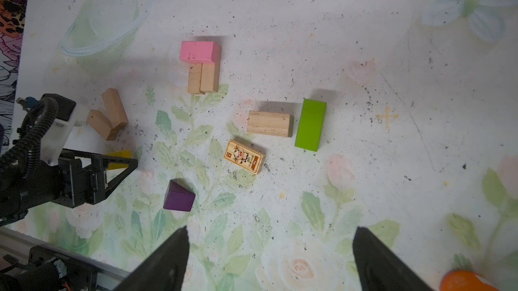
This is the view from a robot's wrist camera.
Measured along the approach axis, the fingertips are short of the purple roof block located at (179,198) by 17.1cm.
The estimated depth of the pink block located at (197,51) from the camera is 30.6cm.
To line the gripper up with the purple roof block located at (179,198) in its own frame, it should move 14.4cm left and 14.6cm down.
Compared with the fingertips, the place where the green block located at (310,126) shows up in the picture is higher.
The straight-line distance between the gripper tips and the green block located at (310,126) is 17.0cm.
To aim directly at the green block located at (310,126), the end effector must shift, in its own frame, down.
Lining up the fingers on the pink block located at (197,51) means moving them 11.4cm left and 5.1cm up.
